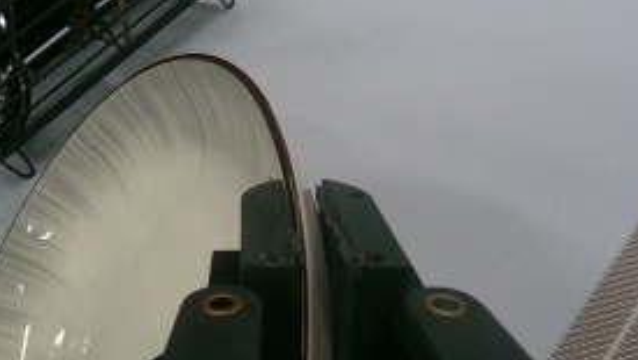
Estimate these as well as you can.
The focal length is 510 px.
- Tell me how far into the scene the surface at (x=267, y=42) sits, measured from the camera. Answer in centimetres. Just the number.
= 33.4
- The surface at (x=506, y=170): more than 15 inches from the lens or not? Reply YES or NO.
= NO
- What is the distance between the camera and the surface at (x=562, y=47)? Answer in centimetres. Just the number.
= 26.0
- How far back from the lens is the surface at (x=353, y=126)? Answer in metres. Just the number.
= 0.259
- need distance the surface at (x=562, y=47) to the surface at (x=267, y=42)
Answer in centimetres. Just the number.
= 17.0
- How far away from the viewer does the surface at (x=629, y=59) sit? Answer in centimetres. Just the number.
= 24.3
